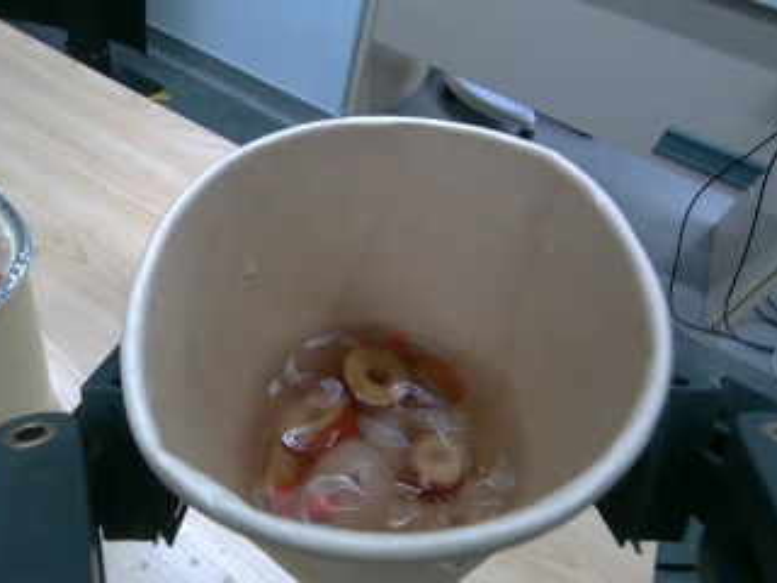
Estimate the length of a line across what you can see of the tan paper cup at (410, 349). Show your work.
True size ≈ 6.9 cm
Endpoints: (122, 349), (668, 349)
Size in the image = 668 - 122 = 546 px
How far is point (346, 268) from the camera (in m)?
0.12
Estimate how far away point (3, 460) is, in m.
0.06
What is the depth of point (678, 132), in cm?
116.7
